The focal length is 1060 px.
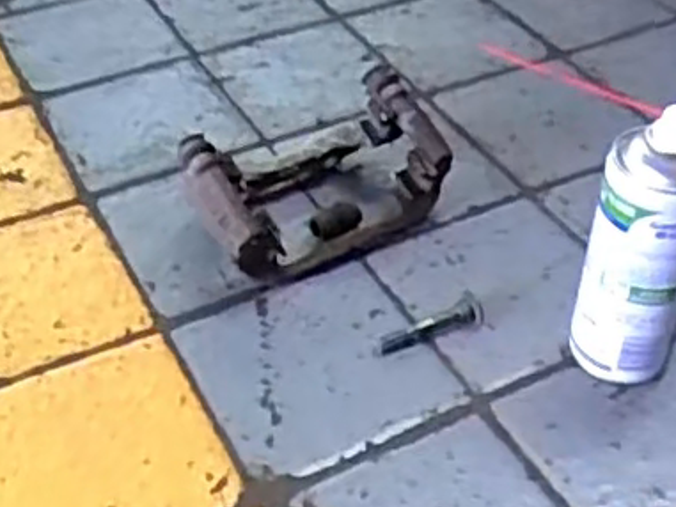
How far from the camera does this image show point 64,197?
0.831m

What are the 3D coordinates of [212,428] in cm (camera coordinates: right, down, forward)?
(-7.8, 10.8, 66.1)

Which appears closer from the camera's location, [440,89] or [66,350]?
[66,350]

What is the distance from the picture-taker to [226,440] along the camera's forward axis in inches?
25.79

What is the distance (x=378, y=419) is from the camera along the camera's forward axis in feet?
2.190

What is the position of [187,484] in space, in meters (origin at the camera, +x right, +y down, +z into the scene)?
(-0.089, 0.135, 0.629)

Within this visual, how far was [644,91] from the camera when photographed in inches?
37.90

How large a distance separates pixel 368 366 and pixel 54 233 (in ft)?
0.862

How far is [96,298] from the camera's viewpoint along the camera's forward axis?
0.745 m

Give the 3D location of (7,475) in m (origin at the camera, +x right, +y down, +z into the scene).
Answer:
(-0.194, 0.131, 0.630)

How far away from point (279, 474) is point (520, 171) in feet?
1.141

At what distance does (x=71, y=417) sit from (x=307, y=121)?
35.8 cm

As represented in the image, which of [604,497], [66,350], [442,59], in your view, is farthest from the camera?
[442,59]

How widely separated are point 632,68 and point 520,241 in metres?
0.281

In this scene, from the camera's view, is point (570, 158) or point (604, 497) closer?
point (604, 497)

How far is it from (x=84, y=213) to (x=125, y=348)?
146 millimetres

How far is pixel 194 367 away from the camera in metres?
0.696

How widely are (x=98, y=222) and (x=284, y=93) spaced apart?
0.736 feet

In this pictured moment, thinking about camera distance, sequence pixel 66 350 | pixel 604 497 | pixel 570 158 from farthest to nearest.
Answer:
pixel 570 158
pixel 66 350
pixel 604 497

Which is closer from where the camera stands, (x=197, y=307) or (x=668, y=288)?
(x=668, y=288)

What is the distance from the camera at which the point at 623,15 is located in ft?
3.371

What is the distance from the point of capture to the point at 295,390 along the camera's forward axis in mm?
685

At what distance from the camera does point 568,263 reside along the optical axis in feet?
2.559
